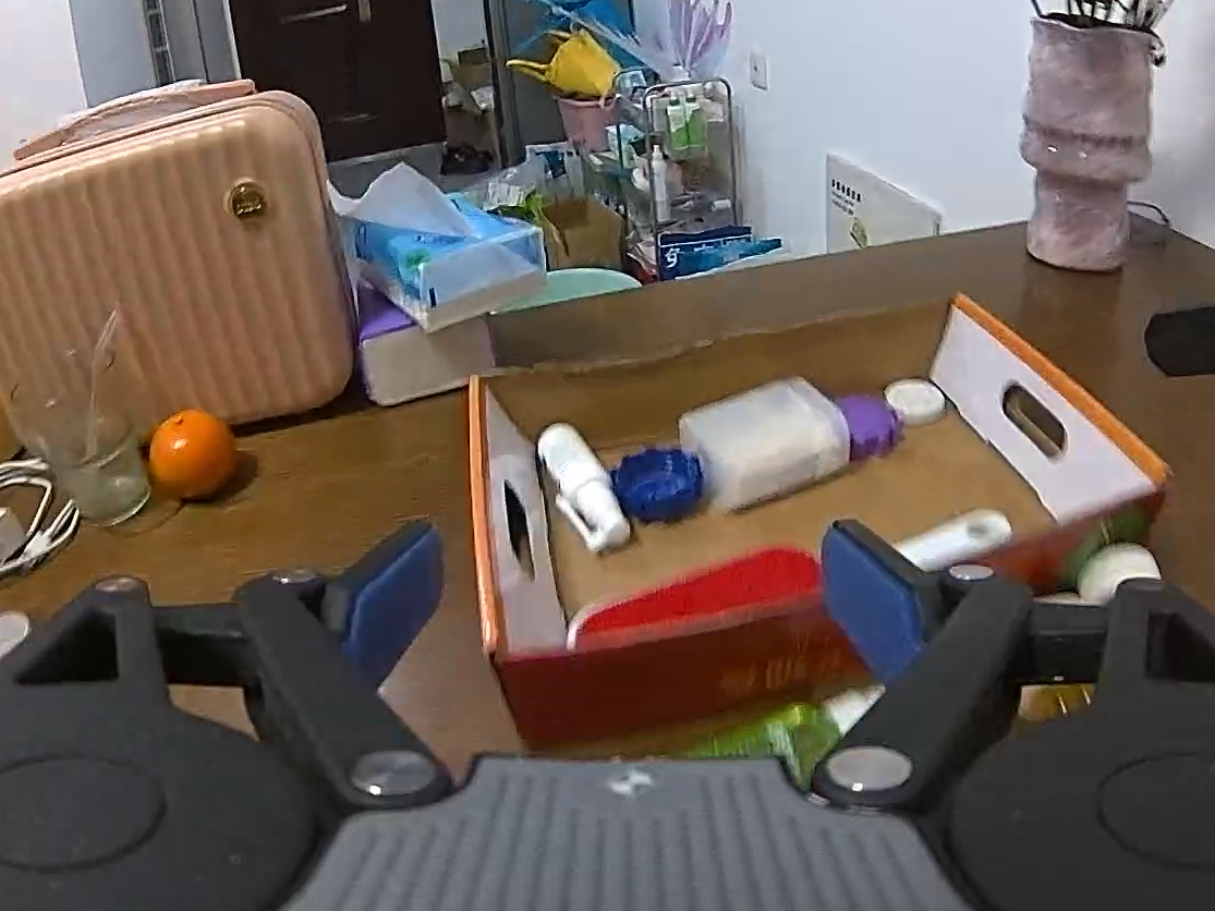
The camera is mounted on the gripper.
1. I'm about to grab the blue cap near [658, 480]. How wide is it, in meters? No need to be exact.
0.05 m
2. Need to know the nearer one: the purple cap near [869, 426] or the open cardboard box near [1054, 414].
the open cardboard box
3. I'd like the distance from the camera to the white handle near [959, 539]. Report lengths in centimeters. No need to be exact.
34 cm
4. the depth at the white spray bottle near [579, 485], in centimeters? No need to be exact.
46 cm
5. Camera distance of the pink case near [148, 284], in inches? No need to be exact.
20 in
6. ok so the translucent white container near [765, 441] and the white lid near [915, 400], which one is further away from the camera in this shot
the white lid
